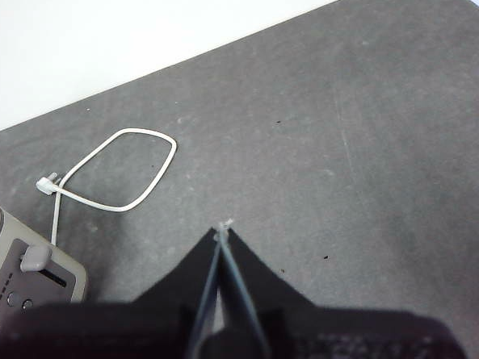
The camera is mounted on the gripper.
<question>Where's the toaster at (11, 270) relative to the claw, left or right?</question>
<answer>left</answer>
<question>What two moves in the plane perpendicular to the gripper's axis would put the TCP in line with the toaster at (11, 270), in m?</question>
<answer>0.216m left, 0.161m down</answer>
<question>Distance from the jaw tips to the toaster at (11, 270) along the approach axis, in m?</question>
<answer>around 0.190m</answer>
